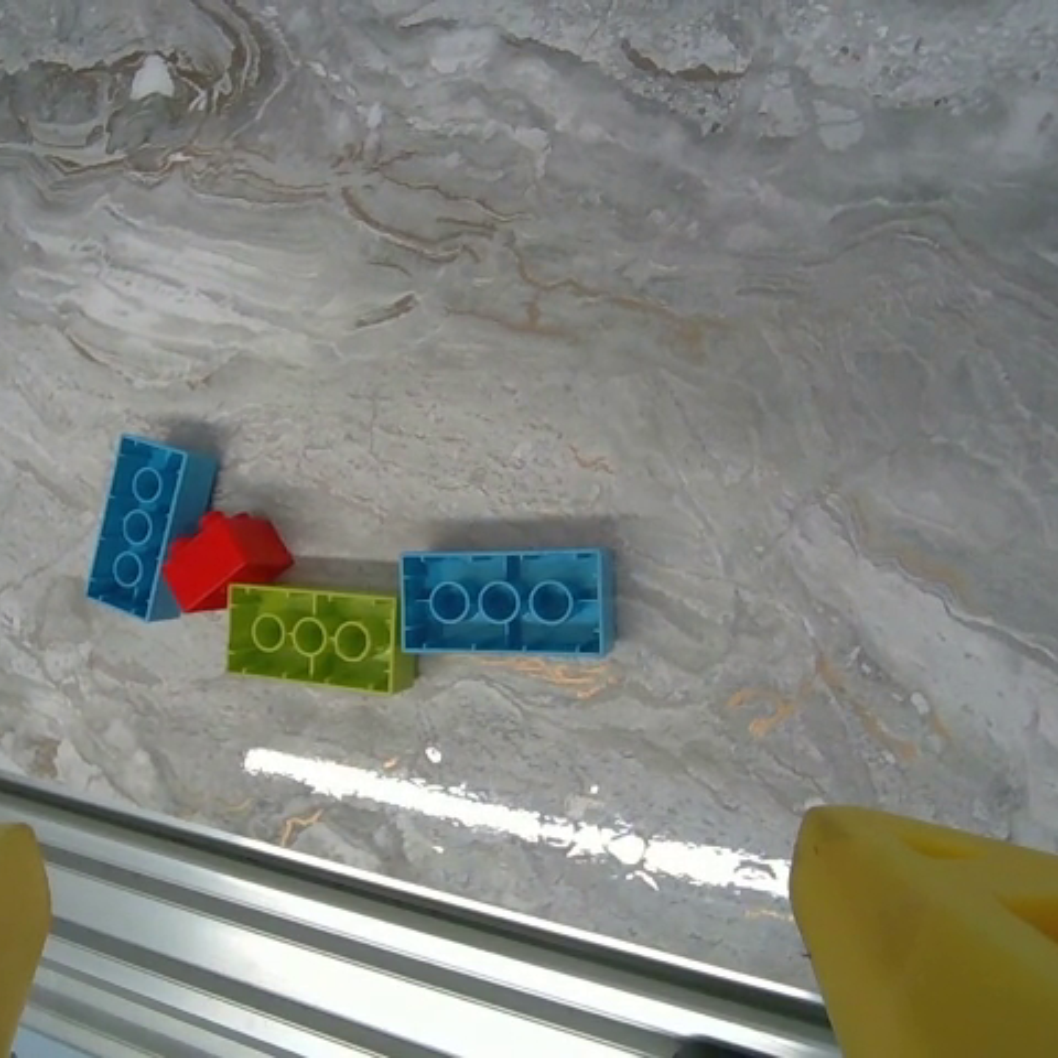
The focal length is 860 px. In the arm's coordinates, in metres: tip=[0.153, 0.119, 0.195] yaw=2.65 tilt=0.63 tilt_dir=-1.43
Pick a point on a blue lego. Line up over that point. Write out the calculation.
Blue lego: at (150, 525)
Going straight down, the gripper lands at: (657, 671)
Offset right in the picture ≈ -0.171 m
Offset up in the picture ≈ 0.051 m
Picture right, in the arm's axes = (cos(yaw), sin(yaw)) = (cos(2.65), sin(2.65)) = (-0.882, 0.472)
Picture up, in the arm's axes = (-sin(yaw), cos(yaw)) = (-0.472, -0.882)
Move = offset right × picture right + offset up × picture up = -0.171 × (-0.882, 0.472) + 0.051 × (-0.472, -0.882) = (0.127, -0.126) m
New position = tip + move = (0.153, 0.119) + (0.127, -0.126) = (0.280, -0.007) m
Length of the move = √(0.127² + (-0.126)²) = 0.179 m
Lined up to begin with (within 0.02 m)? 0.179 ≥ 0.02, so no
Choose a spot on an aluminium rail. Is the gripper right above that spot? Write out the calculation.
Aluminium rail: at (362, 904)
Going straight down, the gripper lands at: (657, 671)
Offset right in the picture ≈ -0.104 m
Offset up in the picture ≈ -0.085 m
Picture right, in the arm's axes = (cos(yaw), sin(yaw)) = (cos(2.65), sin(2.65)) = (-0.882, 0.472)
Picture up, in the arm's axes = (-sin(yaw), cos(yaw)) = (-0.472, -0.882)
Move = offset right × picture right + offset up × picture up = -0.104 × (-0.882, 0.472) + (-0.085) × (-0.472, -0.882) = (0.132, 0.026) m
New position = tip + move = (0.153, 0.119) + (0.132, 0.026) = (0.285, 0.145) m
Length of the move = √(0.132² + 0.026²) = 0.135 m
Lined up (within 0.02 m)? 0.135 ≥ 0.02, so no
